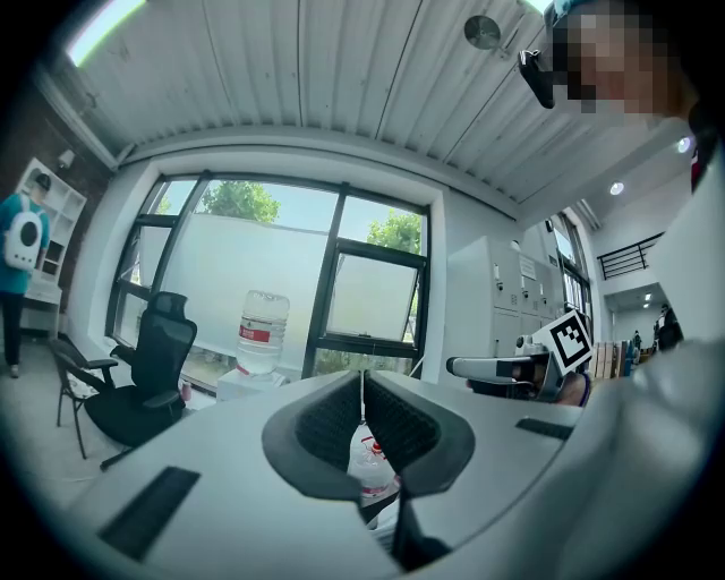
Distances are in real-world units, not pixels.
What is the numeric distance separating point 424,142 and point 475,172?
721 mm

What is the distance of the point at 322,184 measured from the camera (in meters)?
1.699

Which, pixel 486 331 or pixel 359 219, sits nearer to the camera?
pixel 486 331

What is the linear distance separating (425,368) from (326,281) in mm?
1154

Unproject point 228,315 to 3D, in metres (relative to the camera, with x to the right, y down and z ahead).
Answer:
(-1.255, 0.249, 1.354)

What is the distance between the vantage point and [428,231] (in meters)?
1.747

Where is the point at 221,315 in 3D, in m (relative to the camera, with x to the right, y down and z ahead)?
(-1.330, 0.251, 1.340)

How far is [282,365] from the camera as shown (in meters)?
1.379

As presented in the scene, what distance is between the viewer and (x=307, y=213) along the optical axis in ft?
5.411

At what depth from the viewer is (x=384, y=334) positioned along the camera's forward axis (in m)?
1.656

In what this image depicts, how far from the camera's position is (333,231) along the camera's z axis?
5.004 feet

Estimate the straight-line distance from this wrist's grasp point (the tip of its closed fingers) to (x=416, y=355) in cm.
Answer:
155.9

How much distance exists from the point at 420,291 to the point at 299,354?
4.137 ft

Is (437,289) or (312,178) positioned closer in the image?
(437,289)

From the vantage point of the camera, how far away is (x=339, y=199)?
63.97 inches

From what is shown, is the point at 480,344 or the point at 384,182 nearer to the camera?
the point at 480,344

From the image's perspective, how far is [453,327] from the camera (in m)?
1.167

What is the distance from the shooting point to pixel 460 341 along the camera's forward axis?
1.067 metres

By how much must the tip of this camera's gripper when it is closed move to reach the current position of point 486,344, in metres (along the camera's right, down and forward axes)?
(0.705, 0.270, 0.727)

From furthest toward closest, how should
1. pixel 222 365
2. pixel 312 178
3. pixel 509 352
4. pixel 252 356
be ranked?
pixel 312 178 > pixel 222 365 > pixel 509 352 > pixel 252 356

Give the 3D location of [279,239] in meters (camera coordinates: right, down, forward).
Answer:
(-0.817, -0.484, 1.550)

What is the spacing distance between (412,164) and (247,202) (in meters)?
1.798

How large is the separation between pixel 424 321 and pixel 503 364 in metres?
1.456

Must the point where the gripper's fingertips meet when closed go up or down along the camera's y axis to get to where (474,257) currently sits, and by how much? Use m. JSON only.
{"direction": "up", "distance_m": 0.271}

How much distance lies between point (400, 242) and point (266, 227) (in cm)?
140.0

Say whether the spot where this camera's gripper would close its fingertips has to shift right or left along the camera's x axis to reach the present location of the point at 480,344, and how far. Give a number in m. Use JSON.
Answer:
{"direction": "right", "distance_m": 0.695}

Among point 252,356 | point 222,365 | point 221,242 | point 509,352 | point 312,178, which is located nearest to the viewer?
point 252,356
